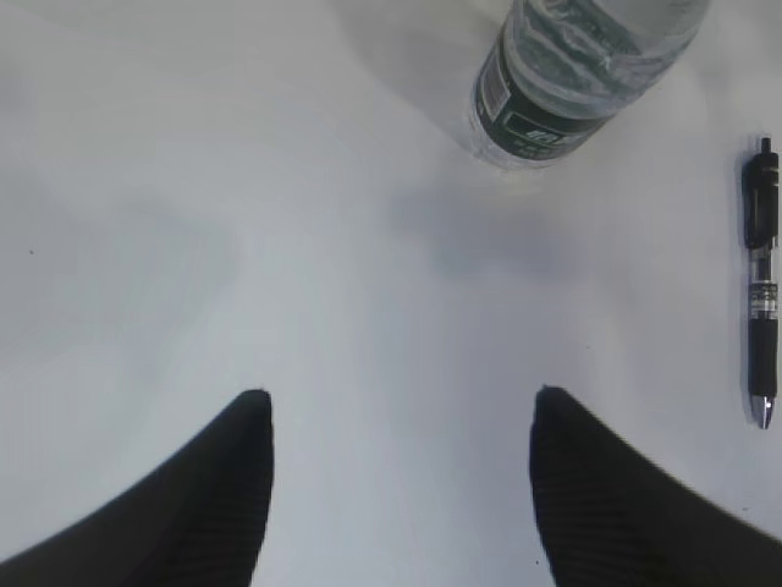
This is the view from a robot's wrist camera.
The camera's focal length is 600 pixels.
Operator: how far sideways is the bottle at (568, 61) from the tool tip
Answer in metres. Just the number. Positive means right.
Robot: 0.054
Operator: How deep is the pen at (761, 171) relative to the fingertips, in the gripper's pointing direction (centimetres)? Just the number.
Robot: 19.3
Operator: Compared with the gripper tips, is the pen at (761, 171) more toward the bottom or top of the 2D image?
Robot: top
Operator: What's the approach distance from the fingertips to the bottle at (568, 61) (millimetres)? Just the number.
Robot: 103
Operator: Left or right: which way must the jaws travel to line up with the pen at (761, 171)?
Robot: right
